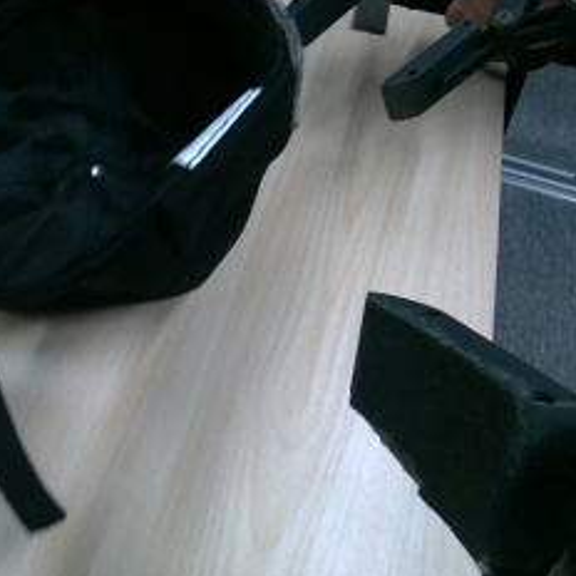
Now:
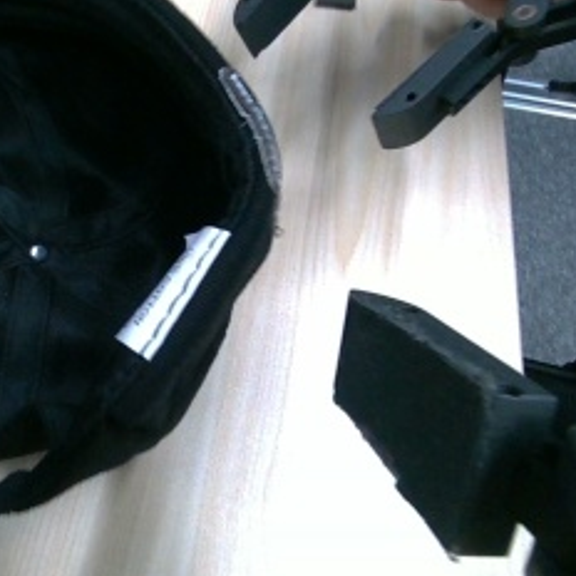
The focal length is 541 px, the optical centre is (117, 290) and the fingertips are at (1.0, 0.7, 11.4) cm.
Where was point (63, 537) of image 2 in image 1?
[89, 381]
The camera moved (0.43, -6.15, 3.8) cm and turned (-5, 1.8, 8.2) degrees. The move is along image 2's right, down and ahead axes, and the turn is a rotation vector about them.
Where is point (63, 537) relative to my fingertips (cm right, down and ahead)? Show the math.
In image 1: (89, 381)
Lens distortion: small
With the camera's turn undone = (89, 381) rotated by (5, -1.8, -8.2) degrees = (82, 338)
Shift in y = 338 - 537 = -199 px
Pixels from centre = 338 - 290 = 48 px
Depth = (focal length * move down - pixels from centre * move ahead) / shift = (541 * (-6.15) - 48 * 3.8) / (-199) = (-3327.15 - 182.4) / (-199) = -3509.55 / (-199) = 17.6 cm
Right of the camera = (x - centre x) * depth / focal length = (63 - 117) * 17.6 / 541 = -1.8 cm
Down from the camera = (y - centre y) * depth / focal length = (537 - 290) * 17.6 / 541 = 8.0 cm
Offset = (right, down, depth) - fingertips = (-1.8, 8.0, 17.6) - (1.0, 0.7, 11.4) = (-2.8, 7.3, 6.2) cm
Between the fingers? no
